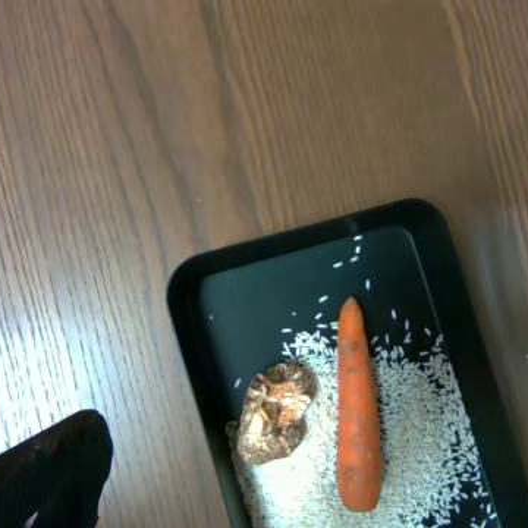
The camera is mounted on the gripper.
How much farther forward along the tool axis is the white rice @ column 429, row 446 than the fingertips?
Roughly 17.7 centimeters.
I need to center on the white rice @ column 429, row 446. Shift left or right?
It's right for the white rice @ column 429, row 446.
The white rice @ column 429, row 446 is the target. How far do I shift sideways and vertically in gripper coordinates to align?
In the end effector's frame, pointing the fingers straight at the white rice @ column 429, row 446 calls for a shift of 6.7 centimeters to the right and 19.3 centimeters down.
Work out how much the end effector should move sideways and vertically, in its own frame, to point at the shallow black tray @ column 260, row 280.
Go 5.1 centimeters to the left and 8.1 centimeters down.
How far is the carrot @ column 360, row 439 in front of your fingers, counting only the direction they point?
15.4 centimeters in the pointing direction.
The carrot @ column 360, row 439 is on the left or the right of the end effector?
Right, no doubt.
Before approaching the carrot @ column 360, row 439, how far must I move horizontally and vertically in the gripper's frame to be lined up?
Aligning the claw with the carrot @ column 360, row 439 in the gripper's own frame takes 1.6 centimeters to the right and 16.3 centimeters down.
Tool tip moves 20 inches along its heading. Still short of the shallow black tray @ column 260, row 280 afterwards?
no
